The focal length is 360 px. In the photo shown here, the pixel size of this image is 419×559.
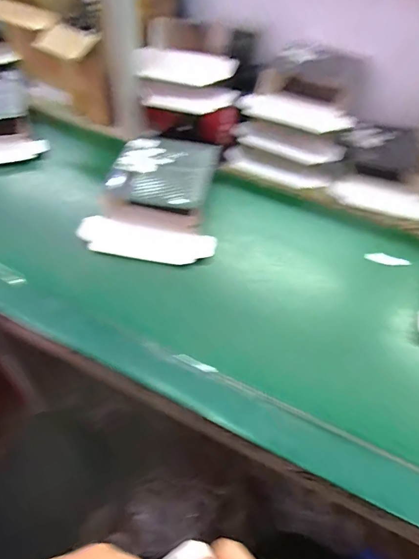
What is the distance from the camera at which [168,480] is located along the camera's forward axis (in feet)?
3.354

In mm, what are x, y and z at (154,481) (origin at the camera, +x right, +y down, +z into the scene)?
(-157, 580, 1015)

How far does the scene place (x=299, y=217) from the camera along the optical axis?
61.0 cm

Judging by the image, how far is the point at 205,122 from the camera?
752mm

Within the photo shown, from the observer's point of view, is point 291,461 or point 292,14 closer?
point 291,461

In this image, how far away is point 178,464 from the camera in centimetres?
102.9

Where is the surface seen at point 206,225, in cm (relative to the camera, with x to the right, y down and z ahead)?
(-0.6, -9.1, 60.3)

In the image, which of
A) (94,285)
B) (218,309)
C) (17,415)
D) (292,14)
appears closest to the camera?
(94,285)

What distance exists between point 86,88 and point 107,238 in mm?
454

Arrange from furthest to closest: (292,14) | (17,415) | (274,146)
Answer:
(292,14) → (17,415) → (274,146)

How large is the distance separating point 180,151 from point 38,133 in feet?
1.095

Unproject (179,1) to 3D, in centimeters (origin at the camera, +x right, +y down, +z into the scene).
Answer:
(-6.9, -63.3, 81.7)

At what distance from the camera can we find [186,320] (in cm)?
60.9

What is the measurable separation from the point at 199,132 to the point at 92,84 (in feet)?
0.887

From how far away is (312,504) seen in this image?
97.4 centimetres

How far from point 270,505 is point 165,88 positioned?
1093 mm

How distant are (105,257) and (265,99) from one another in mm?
448

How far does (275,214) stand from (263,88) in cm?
29.4

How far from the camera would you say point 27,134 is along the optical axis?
74.9 cm

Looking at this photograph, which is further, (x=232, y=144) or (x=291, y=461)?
(x=232, y=144)

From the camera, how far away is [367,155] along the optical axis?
70.5cm

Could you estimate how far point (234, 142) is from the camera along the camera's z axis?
774 millimetres

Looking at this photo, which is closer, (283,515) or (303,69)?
(303,69)
